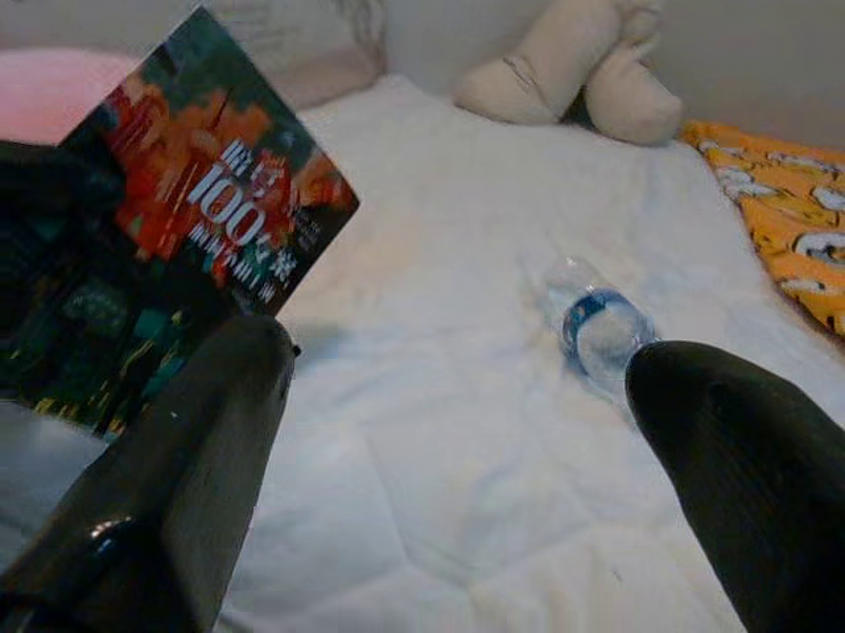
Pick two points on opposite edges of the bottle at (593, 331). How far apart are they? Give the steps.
Physical size ≈ 6.4 cm
Edge pixels: (569, 358), (624, 298)
Size in pixels = sqrt((624 - 569)^2 + (358 - 298)^2) = 81 px
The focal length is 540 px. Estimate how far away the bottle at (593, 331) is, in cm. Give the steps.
Distance = focal length * physical size / size in pixels = 540 * 6.4 / 81 = 42.7 cm
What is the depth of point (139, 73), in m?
0.248
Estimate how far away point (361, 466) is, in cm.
33.7
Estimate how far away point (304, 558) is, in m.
0.308
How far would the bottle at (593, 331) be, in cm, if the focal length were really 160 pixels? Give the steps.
Distance = focal length * physical size / size in pixels = 160 * 6.4 / 81 = 12.6 cm
